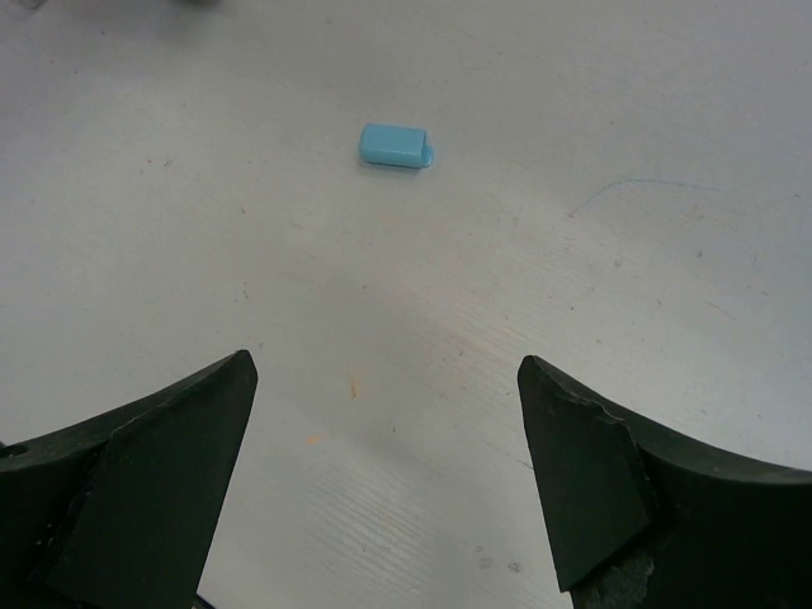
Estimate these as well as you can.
Tell me if the tool tip is pointed at the pale blue highlighter with no more than 20 mm of miss.
no

Going 110 mm along the direction the fingers point: short of the pale blue highlighter still?
yes

